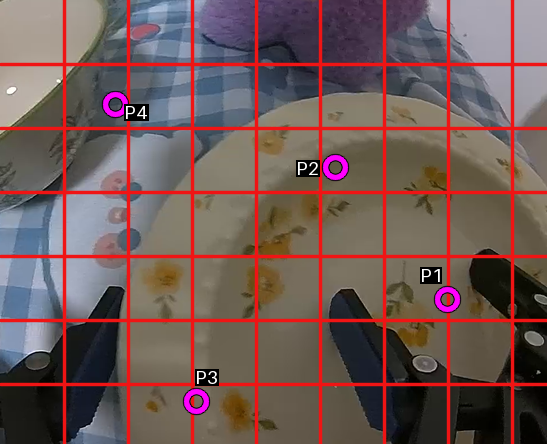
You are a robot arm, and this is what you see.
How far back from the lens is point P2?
About 13.6 cm from the camera.
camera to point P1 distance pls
The depth is 13.5 cm.
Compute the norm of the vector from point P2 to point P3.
I'd say 9.8 cm.
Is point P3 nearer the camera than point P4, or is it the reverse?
Point P3 is closer.
